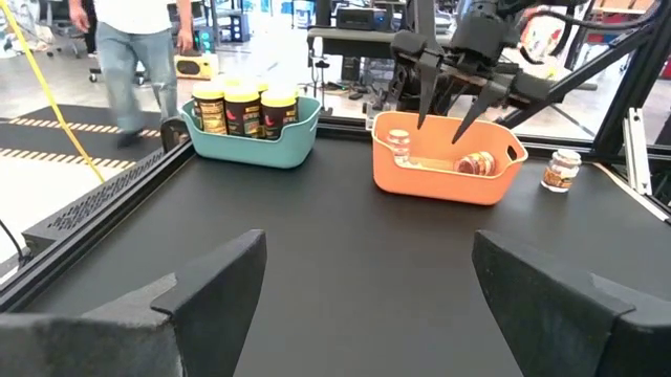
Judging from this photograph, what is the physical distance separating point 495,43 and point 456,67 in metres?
0.058

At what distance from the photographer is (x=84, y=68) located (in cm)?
412.2

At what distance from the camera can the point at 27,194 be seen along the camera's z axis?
73.44 inches

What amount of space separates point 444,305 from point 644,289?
0.225m

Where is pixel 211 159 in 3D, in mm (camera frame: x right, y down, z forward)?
(-207, -52, 552)

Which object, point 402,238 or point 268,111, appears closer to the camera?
point 402,238

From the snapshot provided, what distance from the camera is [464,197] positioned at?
470 millimetres

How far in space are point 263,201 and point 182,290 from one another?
0.399 metres

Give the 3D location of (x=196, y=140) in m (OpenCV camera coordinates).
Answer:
(-0.222, -0.080, 0.531)

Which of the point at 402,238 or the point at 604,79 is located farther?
the point at 604,79

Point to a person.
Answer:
[132,52]

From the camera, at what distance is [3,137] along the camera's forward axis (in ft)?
7.987

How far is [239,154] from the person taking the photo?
52.7cm

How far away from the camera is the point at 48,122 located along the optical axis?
2.709 meters

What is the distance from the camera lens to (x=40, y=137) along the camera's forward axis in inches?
97.06

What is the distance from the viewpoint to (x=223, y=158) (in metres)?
0.539

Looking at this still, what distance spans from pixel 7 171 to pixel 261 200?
2514mm

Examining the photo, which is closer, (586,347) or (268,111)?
(586,347)
